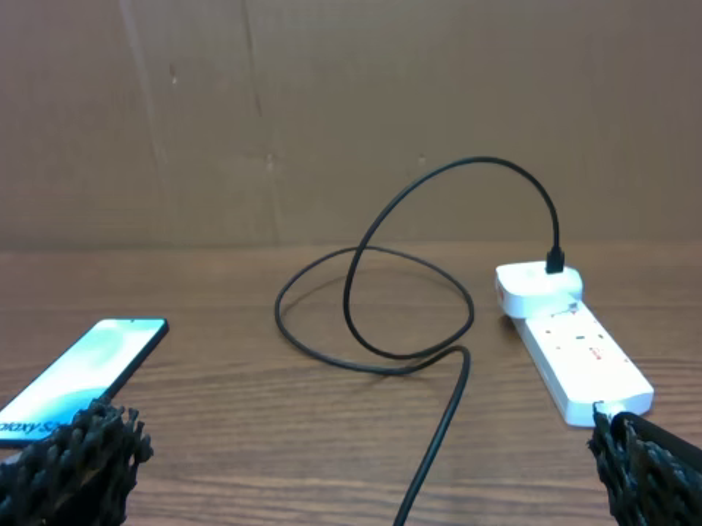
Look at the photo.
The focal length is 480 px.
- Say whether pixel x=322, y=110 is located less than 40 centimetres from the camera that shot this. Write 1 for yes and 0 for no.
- 0
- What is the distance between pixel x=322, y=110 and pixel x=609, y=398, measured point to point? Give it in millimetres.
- 431 millimetres.
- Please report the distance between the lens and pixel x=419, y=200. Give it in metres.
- 0.603 metres.
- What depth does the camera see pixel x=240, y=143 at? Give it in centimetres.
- 59.9 centimetres.
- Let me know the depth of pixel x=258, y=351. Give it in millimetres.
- 433 millimetres.
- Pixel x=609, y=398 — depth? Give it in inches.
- 12.1 inches.
